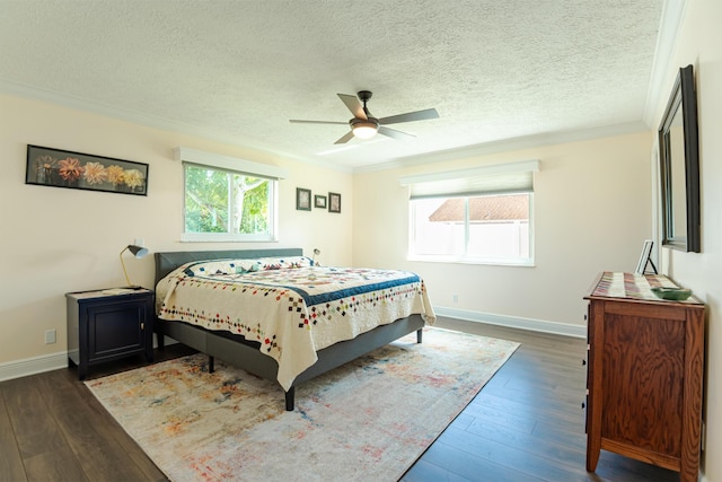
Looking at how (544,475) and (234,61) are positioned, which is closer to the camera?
(544,475)

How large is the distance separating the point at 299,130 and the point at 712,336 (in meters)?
3.87

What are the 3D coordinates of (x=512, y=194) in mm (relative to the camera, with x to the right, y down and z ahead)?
(2056, -627, 4672)

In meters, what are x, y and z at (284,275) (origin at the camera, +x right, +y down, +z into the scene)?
(-0.80, 0.37, 3.63)

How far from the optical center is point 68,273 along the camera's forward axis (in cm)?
320

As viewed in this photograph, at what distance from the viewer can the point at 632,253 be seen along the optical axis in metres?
3.88

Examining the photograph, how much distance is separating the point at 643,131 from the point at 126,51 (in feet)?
16.2

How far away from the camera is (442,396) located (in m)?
2.59

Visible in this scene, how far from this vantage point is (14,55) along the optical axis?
8.07ft

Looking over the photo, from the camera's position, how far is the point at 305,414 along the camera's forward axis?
2324 mm

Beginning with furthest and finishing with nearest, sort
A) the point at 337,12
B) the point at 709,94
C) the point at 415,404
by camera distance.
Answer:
the point at 415,404
the point at 337,12
the point at 709,94

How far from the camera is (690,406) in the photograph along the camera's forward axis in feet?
5.07

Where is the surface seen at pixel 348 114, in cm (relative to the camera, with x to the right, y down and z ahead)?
(-13, -131, 358)

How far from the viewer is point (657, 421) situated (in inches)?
64.2

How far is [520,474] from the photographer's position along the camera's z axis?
5.72 ft

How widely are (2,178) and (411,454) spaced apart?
12.4 ft

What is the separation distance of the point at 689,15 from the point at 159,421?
153 inches

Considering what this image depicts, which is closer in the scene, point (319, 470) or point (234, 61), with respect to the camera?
point (319, 470)

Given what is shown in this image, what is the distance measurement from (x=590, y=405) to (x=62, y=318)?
4.17 meters

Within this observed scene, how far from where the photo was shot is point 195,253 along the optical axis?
4.04m

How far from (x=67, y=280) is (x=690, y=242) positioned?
15.0ft

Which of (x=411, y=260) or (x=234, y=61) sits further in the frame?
(x=411, y=260)

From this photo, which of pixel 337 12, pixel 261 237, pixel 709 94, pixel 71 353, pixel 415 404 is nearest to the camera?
pixel 709 94
